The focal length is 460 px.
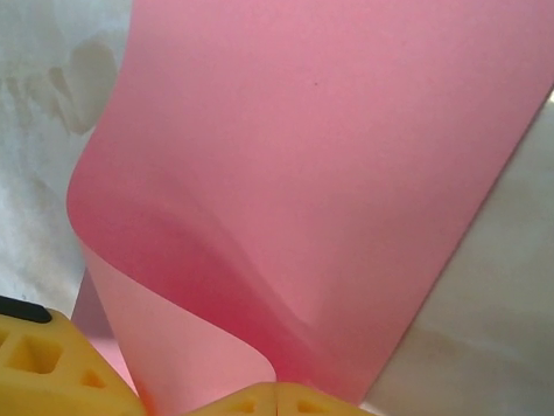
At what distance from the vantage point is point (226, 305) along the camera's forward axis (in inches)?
4.50

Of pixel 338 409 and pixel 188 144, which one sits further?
pixel 188 144

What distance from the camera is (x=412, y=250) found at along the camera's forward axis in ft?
0.262

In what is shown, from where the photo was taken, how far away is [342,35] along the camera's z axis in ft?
0.262

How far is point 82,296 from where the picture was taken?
0.171m

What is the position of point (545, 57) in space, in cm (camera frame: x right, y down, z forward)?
(3.6, -2.0, 6.2)

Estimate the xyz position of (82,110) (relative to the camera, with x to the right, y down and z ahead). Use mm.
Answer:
(-59, -29, 140)

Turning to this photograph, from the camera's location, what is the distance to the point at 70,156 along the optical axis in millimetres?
151

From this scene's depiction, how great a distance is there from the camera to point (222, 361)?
11.5 cm

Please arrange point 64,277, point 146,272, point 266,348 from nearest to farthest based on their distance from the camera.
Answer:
point 266,348, point 146,272, point 64,277

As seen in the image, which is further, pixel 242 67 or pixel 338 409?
pixel 242 67

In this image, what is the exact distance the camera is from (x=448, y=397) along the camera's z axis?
81 mm

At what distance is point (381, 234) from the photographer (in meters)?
0.083

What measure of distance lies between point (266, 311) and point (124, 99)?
0.222 feet

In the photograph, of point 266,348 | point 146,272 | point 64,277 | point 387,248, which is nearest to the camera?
point 387,248

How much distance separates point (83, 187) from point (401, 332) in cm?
10.6

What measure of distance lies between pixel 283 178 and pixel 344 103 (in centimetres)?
2.1

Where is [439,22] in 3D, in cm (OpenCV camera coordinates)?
(2.4, -2.7, 6.9)

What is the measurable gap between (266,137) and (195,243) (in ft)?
0.120

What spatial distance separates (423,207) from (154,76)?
0.074 metres

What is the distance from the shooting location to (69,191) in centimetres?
14.8

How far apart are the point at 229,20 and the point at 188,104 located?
2.2 cm

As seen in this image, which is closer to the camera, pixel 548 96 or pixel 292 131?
pixel 548 96
